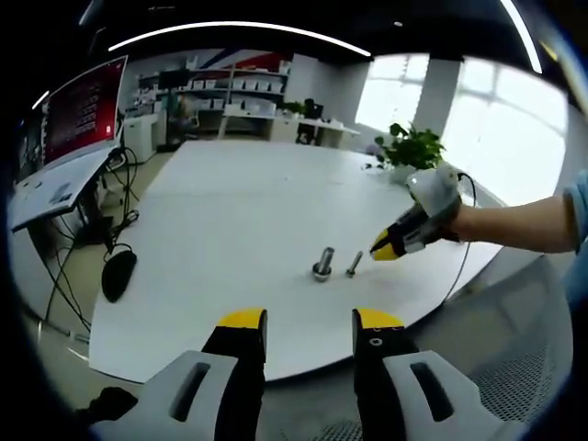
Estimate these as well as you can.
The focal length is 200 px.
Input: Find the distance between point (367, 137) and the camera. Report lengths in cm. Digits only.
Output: 390.3
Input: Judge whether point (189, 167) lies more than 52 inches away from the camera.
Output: No
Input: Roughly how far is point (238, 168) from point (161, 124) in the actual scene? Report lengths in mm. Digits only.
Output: 3554
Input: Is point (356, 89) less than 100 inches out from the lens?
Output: No
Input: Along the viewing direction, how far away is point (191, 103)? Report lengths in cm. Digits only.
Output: 331.3
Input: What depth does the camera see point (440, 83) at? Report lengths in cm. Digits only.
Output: 191.8
